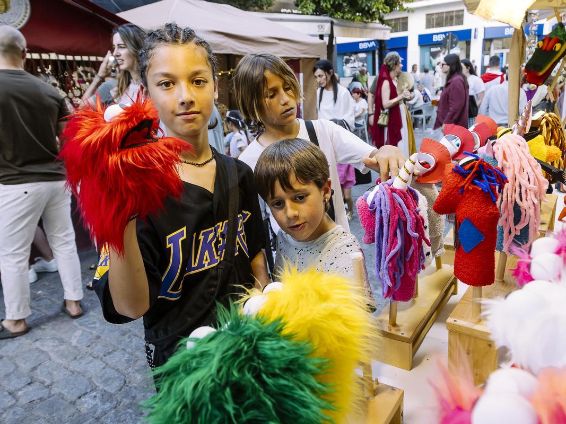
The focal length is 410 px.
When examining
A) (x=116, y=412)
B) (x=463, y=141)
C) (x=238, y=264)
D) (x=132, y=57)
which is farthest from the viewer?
(x=132, y=57)

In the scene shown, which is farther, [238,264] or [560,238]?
[238,264]

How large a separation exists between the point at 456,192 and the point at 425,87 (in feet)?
38.0

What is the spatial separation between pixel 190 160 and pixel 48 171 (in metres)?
2.05

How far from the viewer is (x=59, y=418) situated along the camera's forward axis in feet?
6.46

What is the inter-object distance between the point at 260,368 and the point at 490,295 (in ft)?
4.71

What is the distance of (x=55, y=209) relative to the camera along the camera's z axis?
9.41ft

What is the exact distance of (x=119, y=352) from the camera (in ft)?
8.15

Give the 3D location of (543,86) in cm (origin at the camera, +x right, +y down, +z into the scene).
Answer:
(268, -130, 415)

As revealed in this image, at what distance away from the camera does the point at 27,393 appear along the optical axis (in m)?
2.17

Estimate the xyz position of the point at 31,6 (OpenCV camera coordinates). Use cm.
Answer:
(-210, -172, 350)

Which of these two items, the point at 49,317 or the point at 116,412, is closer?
the point at 116,412

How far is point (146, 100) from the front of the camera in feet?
2.54

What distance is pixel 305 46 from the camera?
543 centimetres

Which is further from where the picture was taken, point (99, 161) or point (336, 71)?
point (336, 71)

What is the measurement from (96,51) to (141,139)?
12.7 ft

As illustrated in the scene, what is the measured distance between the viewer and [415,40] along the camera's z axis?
1907 cm

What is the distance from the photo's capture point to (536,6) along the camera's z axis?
333 centimetres

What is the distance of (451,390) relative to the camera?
532 millimetres

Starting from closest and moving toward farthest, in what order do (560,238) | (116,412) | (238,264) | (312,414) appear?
(312,414) → (560,238) → (238,264) → (116,412)

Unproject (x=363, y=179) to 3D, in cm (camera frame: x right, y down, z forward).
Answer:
(74, -30, 377)

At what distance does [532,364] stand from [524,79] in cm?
325

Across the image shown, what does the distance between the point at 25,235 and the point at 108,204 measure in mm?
2387
